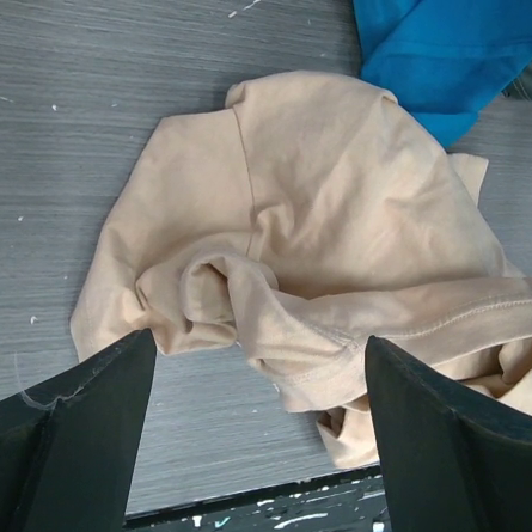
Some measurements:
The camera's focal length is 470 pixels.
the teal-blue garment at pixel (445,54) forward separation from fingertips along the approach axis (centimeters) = 25.6
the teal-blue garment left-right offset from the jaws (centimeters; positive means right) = +12.9
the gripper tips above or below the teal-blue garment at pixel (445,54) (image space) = below
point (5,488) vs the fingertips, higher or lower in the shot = lower
